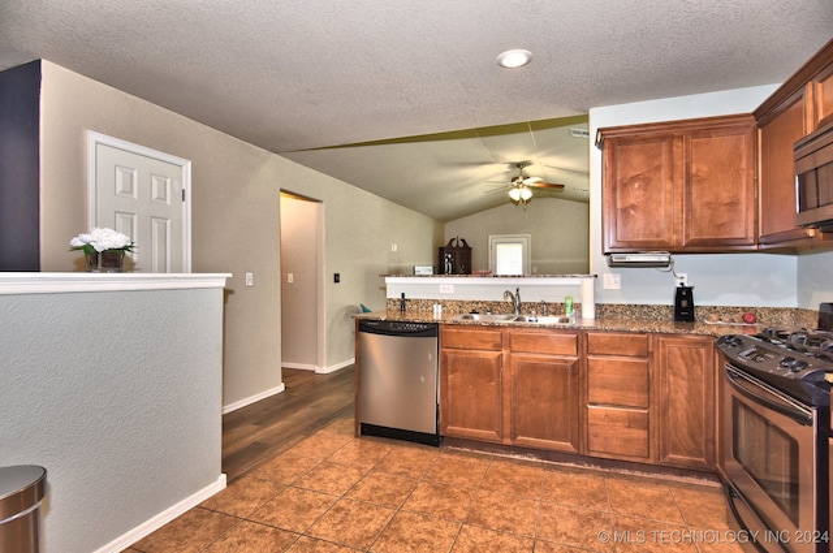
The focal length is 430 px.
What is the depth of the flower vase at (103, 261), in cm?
190.0
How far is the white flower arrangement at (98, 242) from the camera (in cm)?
188.0
